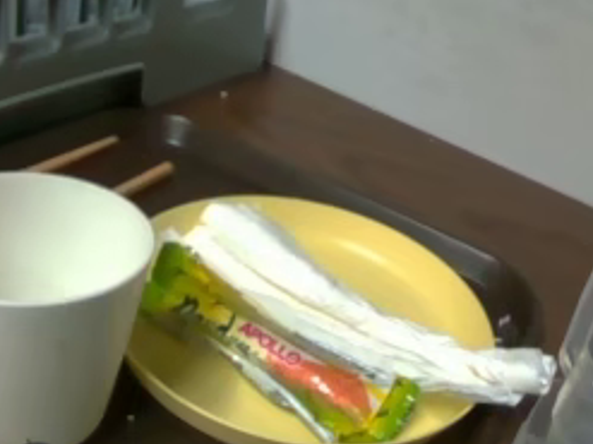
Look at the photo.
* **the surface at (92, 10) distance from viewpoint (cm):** 49.7
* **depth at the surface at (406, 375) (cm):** 34.1
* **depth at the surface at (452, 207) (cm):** 54.4
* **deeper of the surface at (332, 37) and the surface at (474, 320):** surface at (332, 37)
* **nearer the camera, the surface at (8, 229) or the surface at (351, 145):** surface at (8, 229)
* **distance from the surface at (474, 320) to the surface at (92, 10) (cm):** 29.3
